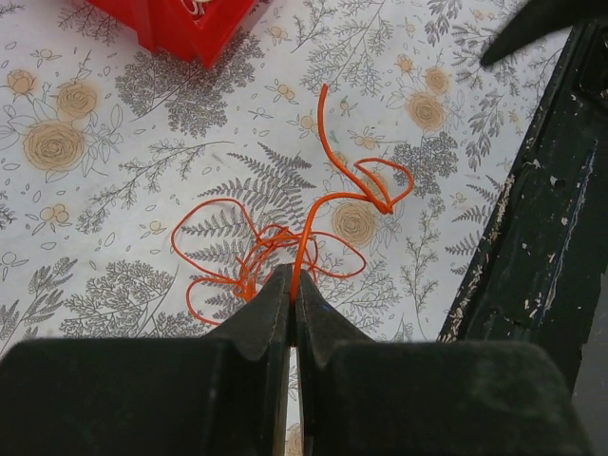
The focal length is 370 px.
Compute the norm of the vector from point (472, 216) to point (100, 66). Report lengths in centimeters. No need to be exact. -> 35 centimeters
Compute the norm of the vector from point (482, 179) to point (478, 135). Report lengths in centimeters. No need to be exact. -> 5 centimeters
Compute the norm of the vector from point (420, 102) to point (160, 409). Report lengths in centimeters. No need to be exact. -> 39 centimeters
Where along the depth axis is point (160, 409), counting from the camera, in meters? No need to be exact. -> 0.03 meters
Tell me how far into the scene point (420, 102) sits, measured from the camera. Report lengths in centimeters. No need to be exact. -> 37 centimeters
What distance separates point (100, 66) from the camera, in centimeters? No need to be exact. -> 29 centimeters
